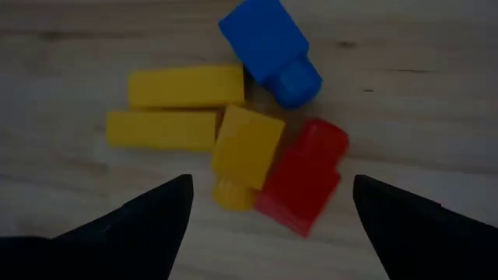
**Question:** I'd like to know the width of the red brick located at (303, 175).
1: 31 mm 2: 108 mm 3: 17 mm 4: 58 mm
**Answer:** 1

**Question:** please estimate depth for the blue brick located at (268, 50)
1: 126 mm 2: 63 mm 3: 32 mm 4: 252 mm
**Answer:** 1

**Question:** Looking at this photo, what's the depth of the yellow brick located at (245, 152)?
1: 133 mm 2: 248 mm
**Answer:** 1

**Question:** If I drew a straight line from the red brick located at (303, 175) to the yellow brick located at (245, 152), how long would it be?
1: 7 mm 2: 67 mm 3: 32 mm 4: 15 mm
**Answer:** 3

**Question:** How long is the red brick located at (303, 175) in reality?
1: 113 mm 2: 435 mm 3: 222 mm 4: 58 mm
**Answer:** 4

